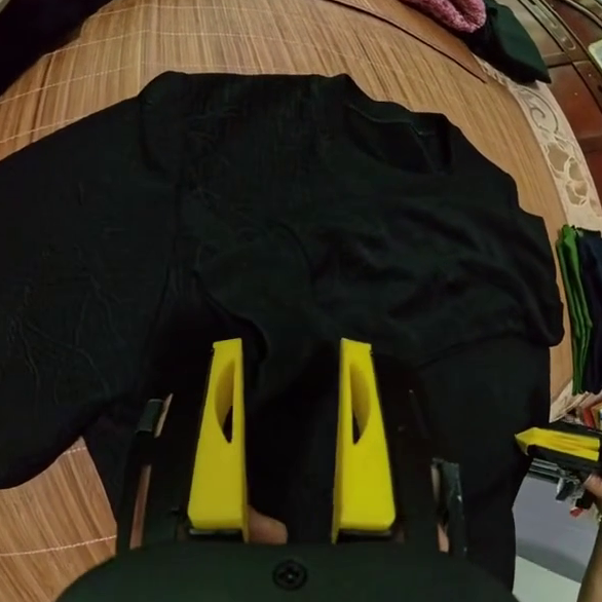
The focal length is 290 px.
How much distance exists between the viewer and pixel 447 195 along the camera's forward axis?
1.072 feet

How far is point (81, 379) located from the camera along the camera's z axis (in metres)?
0.144

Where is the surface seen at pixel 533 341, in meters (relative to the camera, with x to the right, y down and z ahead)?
(0.375, 0.049, 0.376)

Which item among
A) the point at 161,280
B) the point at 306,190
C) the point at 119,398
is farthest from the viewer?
the point at 306,190

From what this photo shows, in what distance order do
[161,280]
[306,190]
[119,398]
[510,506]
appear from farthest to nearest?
[510,506]
[306,190]
[161,280]
[119,398]

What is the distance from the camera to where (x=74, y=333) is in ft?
0.499

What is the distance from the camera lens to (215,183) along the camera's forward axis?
0.213 m

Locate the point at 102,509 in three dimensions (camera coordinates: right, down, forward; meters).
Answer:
(-0.150, 0.150, 0.146)

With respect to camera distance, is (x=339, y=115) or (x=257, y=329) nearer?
(x=257, y=329)

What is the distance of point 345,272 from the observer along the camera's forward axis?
0.242 metres

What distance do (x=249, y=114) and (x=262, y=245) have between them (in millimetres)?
135

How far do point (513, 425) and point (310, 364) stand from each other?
35.6cm

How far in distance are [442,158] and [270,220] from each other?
0.273 metres

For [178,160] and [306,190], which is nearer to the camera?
[178,160]

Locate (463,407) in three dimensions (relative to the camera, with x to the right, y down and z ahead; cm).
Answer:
(19.1, 11.6, 28.9)

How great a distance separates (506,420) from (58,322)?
0.516 m

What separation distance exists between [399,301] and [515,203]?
0.355m

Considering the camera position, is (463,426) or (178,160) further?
(463,426)

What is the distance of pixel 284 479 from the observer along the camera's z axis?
197mm

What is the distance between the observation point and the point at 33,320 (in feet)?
0.477

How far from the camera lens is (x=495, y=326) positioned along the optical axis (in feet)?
1.051

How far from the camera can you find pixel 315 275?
0.753 feet

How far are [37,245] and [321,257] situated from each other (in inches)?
8.65
